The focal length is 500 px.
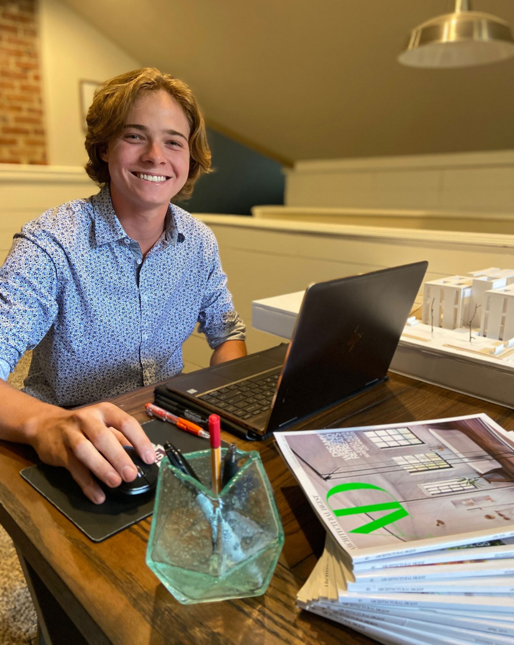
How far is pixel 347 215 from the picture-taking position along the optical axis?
10.6 feet

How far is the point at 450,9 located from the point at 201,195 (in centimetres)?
435

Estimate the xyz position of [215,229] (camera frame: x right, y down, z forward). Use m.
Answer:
(-0.21, -0.48, 2.56)

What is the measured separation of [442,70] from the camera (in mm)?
2984

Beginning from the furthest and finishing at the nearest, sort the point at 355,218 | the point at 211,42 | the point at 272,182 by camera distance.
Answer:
the point at 272,182 → the point at 211,42 → the point at 355,218

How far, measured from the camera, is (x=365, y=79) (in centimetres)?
337

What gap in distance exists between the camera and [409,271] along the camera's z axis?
80cm

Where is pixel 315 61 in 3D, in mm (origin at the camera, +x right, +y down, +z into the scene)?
(401, -1799, 3420)

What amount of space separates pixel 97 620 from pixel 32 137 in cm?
478

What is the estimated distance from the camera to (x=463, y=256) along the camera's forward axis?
1584 millimetres

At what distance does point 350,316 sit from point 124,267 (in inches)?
23.7

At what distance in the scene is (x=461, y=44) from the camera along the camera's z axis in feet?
5.70

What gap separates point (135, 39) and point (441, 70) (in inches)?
110

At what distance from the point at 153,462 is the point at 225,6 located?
142 inches

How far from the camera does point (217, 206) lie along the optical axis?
19.4 feet

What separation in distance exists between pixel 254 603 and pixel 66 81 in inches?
196

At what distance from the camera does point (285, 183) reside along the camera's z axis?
5.81 meters

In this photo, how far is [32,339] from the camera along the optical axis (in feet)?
3.26

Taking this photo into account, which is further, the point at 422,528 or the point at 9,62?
the point at 9,62

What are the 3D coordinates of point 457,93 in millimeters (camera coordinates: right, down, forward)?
(1264, -1444, 3133)

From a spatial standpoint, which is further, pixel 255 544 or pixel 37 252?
pixel 37 252

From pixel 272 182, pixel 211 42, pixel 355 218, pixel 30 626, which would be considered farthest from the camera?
pixel 272 182

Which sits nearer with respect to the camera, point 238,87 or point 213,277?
point 213,277
